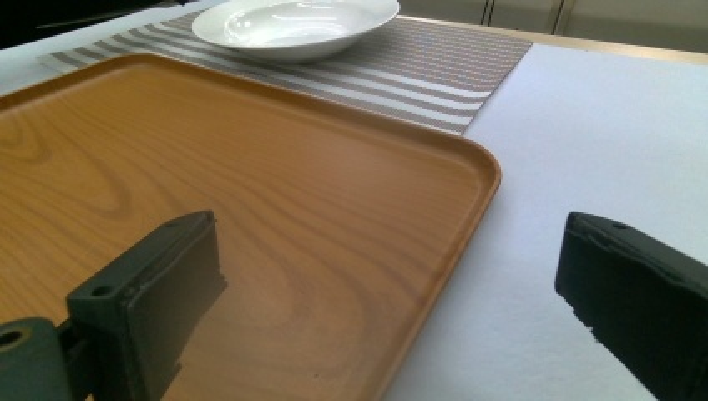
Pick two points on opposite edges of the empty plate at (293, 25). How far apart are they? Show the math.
True span ≈ 17.6 cm
Edges: (192, 30), (373, 30)
Span in the image = 373 - 192 = 181 px
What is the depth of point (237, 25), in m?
0.398
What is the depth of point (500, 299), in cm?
15.7
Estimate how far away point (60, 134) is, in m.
0.266
